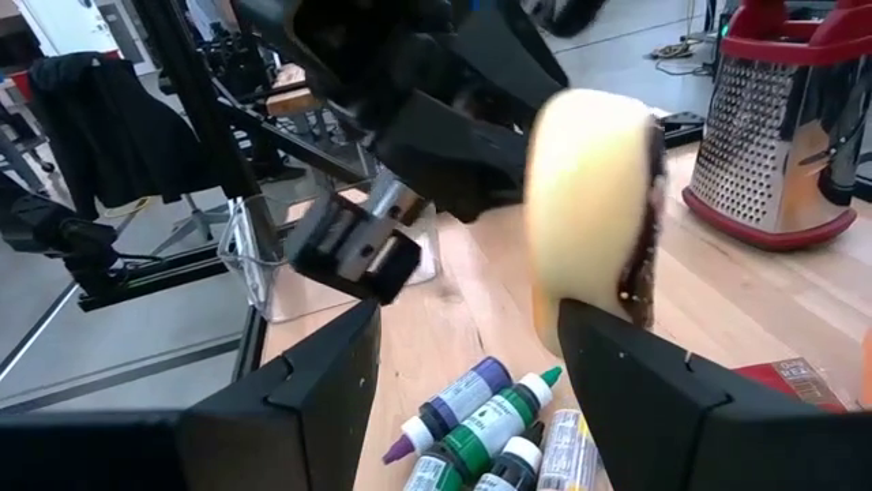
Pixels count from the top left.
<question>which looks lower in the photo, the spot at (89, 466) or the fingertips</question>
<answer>the spot at (89, 466)</answer>
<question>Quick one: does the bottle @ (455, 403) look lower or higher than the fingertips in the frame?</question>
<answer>lower</answer>
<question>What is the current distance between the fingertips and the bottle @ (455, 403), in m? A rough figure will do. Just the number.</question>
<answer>0.26</answer>
